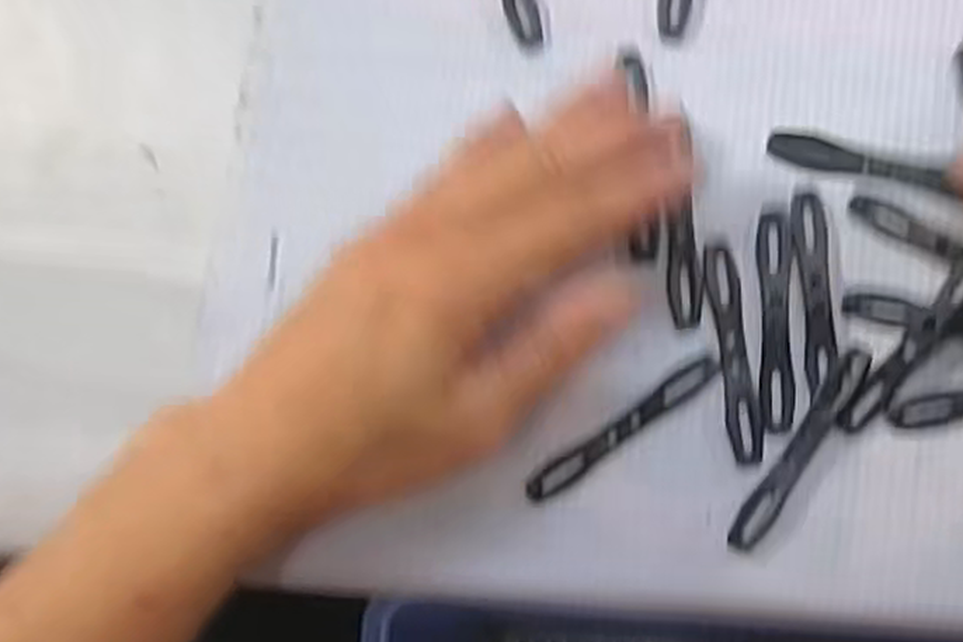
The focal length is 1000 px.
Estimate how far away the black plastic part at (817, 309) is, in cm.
30.1
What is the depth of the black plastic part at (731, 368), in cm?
30.1
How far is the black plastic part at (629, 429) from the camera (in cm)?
30.3
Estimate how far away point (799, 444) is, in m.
0.294
